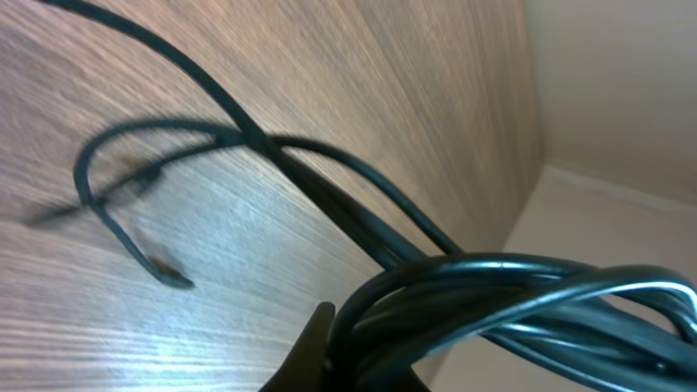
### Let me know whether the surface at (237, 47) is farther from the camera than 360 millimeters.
No

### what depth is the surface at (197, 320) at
26.4 centimeters

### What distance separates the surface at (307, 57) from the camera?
25.5 centimeters

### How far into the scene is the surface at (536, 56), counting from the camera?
55.3 centimeters

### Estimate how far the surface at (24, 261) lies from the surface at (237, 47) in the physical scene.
16.2 centimeters

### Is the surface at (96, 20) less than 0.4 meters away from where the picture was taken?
Yes

